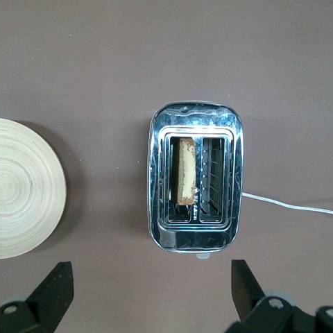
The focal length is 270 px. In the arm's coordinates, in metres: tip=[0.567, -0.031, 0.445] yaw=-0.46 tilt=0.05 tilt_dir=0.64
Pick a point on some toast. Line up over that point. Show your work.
Toast: pixel (186, 170)
Where the gripper would land: (158, 192)
Offset right in the picture ≈ 0.044 m
Offset up in the picture ≈ 0.037 m
Picture right, in the arm's axes = (cos(yaw), sin(yaw)) = (cos(-0.46), sin(-0.46)) = (0.896, -0.444)
Picture up, in the arm's axes = (-sin(yaw), cos(yaw)) = (0.444, 0.896)
Move = offset right × picture right + offset up × picture up = 0.044 × (0.896, -0.444) + 0.037 × (0.444, 0.896) = (0.056, 0.014) m
Goal = tip + move = (0.567, -0.031) + (0.056, 0.014) = (0.623, -0.017) m
Length of the move = √(0.056² + 0.014²) = 0.058 m
Lined up before moving (within 0.02 m)? 0.058 ≥ 0.02, so no
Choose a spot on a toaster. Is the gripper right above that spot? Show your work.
Toaster: pixel (158, 174)
Where the gripper would land: (158, 192)
Offset right in the picture ≈ 0.001 m
Offset up in the picture ≈ 0.030 m
Picture right, in the arm's axes = (cos(yaw), sin(yaw)) = (cos(-0.46), sin(-0.46)) = (0.896, -0.444)
Picture up, in the arm's axes = (-sin(yaw), cos(yaw)) = (0.444, 0.896)
Move = offset right × picture right + offset up × picture up = 0.001 × (0.896, -0.444) + 0.030 × (0.444, 0.896) = (0.014, 0.026) m
Goal = tip + move = (0.567, -0.031) + (0.014, 0.026) = (0.581, -0.005) m
Length of the move = √(0.014² + 0.026²) = 0.030 m
Lined up (within 0.02 m)? 0.030 ≥ 0.02, so no
